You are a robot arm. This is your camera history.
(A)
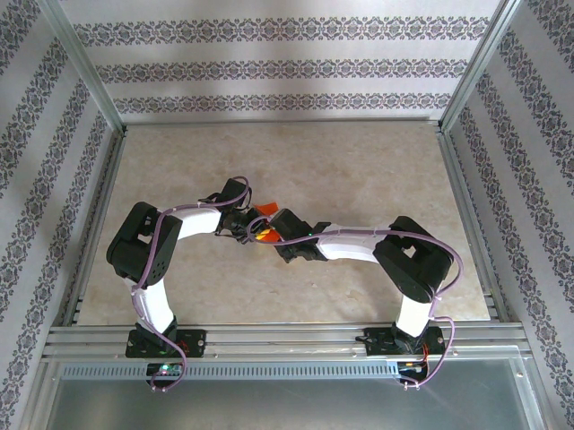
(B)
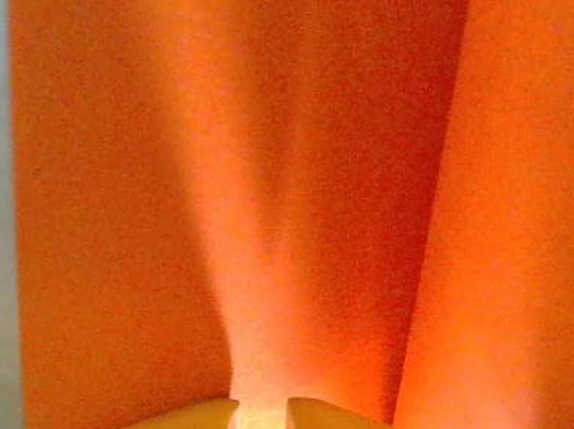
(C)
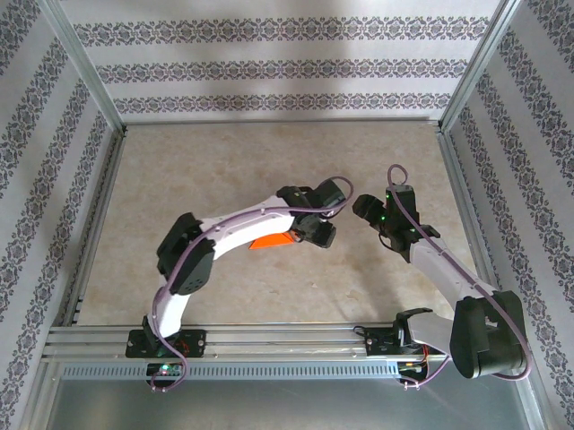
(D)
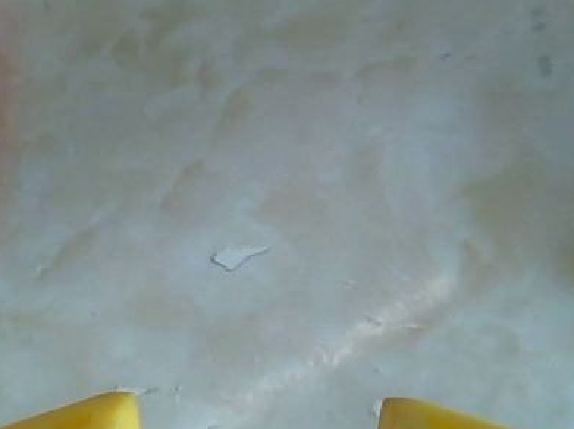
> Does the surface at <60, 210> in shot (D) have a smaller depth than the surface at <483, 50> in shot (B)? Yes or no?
no
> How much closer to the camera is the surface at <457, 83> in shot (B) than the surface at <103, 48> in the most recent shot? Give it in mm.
80 mm
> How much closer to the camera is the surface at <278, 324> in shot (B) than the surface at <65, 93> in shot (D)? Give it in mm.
76 mm
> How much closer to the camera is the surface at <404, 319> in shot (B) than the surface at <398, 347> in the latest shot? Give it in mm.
97 mm
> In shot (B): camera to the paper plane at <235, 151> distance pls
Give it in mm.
66 mm
